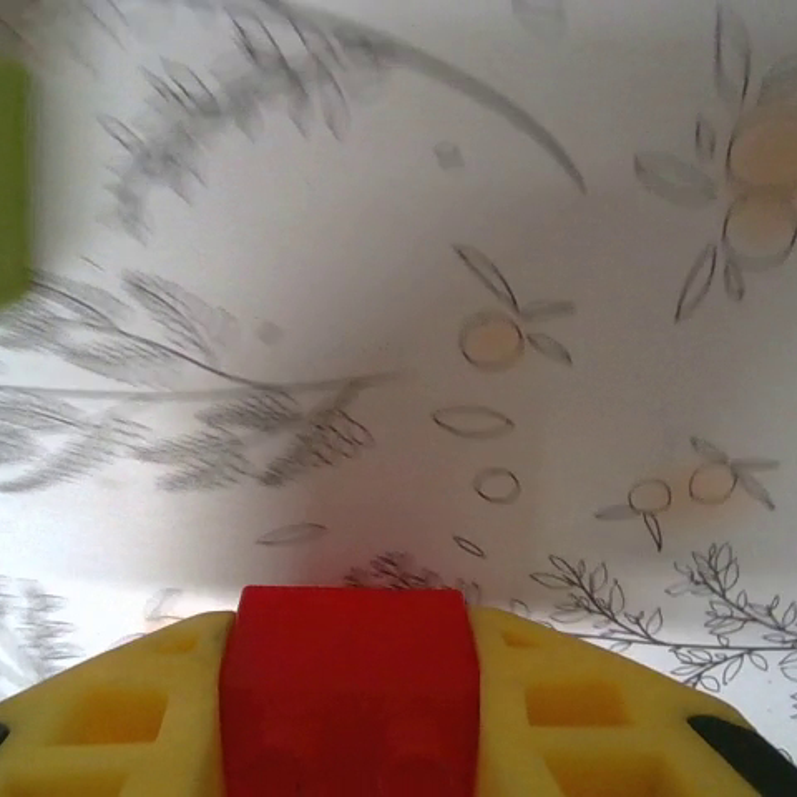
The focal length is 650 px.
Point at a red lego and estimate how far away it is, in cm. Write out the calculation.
Position in the image: (349, 673)
Edges: (220, 691), (479, 691)
Apparent size = 479 - 220 = 259 px
True size ≈ 2.8 cm
Depth = focal length * true size / apparent size = 650 * 2.8 / 259 = 7.0 cm
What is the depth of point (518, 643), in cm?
8.0
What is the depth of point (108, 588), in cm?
11.1
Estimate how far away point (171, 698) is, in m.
0.069
